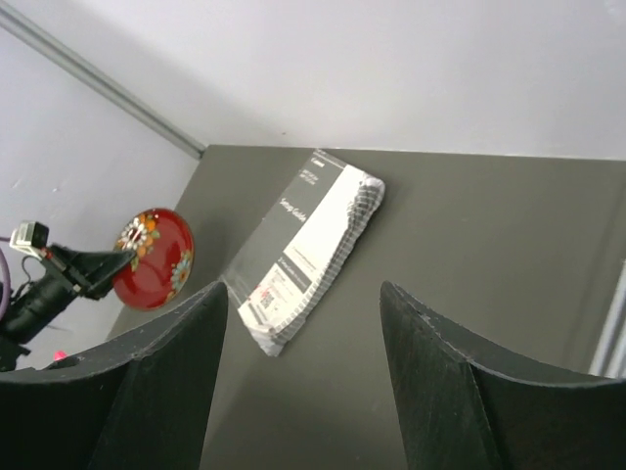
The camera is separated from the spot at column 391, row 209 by 47 cm.
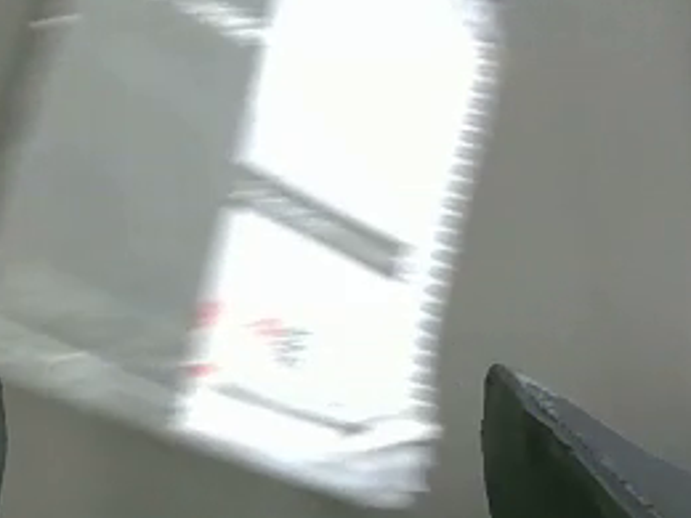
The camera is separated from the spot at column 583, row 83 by 56 cm.
